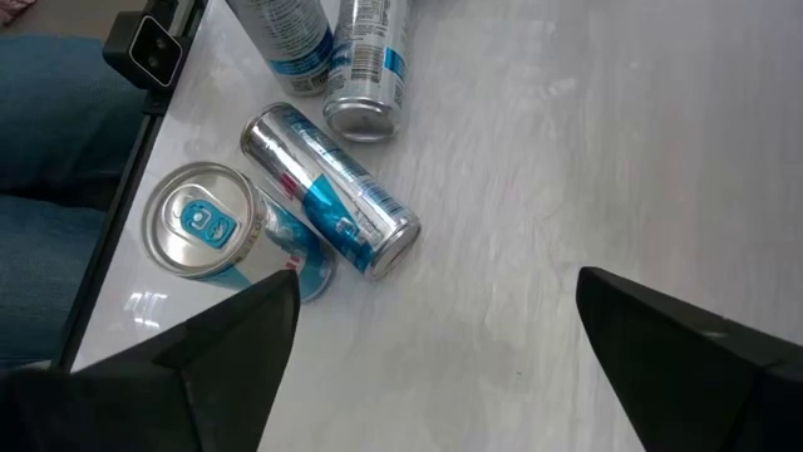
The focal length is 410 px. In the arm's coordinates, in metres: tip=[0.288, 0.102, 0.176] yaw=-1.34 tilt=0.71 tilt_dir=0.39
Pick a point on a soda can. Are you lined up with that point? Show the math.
Soda can: pixel (366, 224)
Spot straight below the gripper: (453, 339)
Error right in the image ≈ -0.049 m
Error up in the image ≈ 0.066 m
Image right, in the arm's axes = (cos(yaw), sin(yaw)) = (cos(-1.34), sin(-1.34)) = (0.229, -0.973)
Image up, in the arm's axes = (-sin(yaw), cos(yaw)) = (0.973, 0.229)
Move = error right · image right + error up · image up = -0.049 · (0.229, -0.973) + 0.066 · (0.973, 0.229) = (0.053, 0.063) m
Target = tip + move = (0.288, 0.102) + (0.053, 0.063) = (0.341, 0.165) m
Distance to move = √(0.053² + 0.063²) = 0.082 m
Lined up (within 0.02 m)? 0.082 ≥ 0.02, so no
